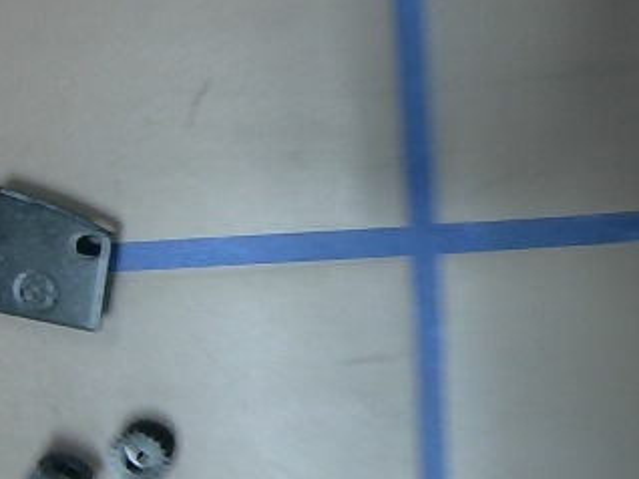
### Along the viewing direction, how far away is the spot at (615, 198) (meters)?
The depth is 0.331m.

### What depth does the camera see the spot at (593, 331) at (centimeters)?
Roughly 34.2cm from the viewpoint.

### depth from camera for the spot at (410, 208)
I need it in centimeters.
Approximately 34.2cm.

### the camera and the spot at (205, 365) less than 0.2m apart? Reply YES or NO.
NO

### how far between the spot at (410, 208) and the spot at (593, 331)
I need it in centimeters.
It comes to 8.3cm.

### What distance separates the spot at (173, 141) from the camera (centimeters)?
It's about 35.1cm away.

